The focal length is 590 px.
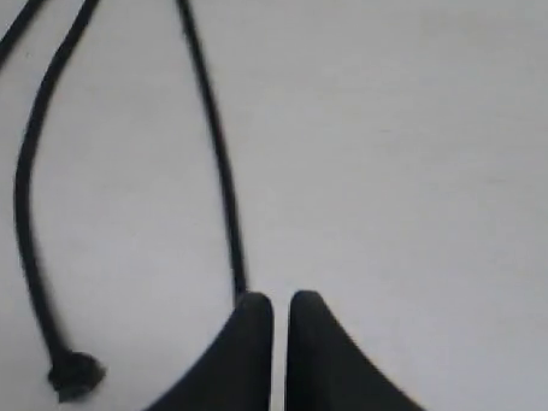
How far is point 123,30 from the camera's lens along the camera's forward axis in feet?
1.143

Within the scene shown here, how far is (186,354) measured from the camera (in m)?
0.287

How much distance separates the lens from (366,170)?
0.313 metres

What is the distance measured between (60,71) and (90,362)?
166mm

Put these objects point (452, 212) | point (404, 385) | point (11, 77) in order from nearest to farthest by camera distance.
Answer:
point (404, 385)
point (452, 212)
point (11, 77)

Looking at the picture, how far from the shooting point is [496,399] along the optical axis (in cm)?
27.5

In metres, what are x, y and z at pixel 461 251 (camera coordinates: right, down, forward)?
(0.093, 0.023, 0.297)

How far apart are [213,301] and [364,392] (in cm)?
22.0

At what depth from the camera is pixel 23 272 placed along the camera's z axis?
303 mm

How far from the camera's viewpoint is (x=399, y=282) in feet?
0.962

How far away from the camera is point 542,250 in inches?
11.64

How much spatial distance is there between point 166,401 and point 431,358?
229mm

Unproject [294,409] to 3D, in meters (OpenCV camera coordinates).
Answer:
(0.003, 0.035, 0.102)

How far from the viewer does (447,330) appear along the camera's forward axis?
0.285 m

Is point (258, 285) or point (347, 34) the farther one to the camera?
point (347, 34)

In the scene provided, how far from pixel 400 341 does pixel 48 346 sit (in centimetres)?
16.9

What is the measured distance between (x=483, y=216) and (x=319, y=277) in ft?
0.290

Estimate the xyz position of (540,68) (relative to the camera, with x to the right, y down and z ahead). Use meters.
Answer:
(0.145, -0.075, 0.329)

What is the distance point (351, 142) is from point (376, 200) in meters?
0.035

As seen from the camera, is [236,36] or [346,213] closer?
[346,213]

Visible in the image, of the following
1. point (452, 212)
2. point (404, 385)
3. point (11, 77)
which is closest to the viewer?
point (404, 385)

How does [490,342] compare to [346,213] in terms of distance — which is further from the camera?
[346,213]

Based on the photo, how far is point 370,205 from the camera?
0.307m
